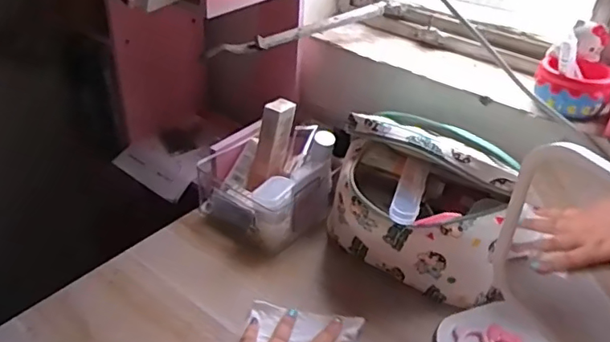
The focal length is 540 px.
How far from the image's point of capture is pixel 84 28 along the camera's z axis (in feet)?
2.99

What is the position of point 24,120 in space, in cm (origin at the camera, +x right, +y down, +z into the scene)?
(-51.4, -9.2, 98.8)

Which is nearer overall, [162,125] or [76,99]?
[162,125]

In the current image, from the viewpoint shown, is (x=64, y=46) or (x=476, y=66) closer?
(x=476, y=66)

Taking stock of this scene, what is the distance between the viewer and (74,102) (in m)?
1.02

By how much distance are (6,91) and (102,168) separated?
0.30 meters

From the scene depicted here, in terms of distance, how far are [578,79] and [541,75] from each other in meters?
0.04

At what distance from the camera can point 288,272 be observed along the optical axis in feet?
2.17

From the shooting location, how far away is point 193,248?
0.66 metres

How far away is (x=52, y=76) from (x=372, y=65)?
1.906 feet

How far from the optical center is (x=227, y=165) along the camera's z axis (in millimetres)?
746

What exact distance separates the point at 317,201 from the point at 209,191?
0.507 ft

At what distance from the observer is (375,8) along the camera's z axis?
0.79 m

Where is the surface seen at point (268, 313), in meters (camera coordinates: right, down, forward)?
(-0.041, 0.157, 0.595)

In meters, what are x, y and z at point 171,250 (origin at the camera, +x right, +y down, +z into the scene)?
(-0.161, 0.096, 0.649)

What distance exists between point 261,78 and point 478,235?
49.4 centimetres

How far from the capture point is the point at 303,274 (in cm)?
66.3

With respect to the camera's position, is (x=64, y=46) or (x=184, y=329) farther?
(x=64, y=46)

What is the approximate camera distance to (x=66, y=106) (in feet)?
3.35

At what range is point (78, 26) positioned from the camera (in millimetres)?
902

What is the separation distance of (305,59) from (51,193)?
679 millimetres

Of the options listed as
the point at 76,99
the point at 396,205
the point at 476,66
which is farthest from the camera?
the point at 76,99

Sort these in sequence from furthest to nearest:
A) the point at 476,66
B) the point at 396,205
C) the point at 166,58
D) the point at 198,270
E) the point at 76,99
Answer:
1. the point at 76,99
2. the point at 166,58
3. the point at 476,66
4. the point at 198,270
5. the point at 396,205
